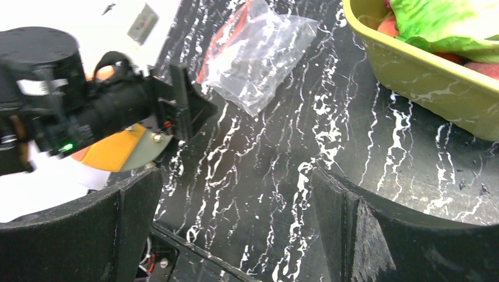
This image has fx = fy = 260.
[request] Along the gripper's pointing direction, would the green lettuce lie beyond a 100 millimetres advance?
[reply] yes
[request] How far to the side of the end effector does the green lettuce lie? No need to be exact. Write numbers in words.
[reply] right two hundred one millimetres
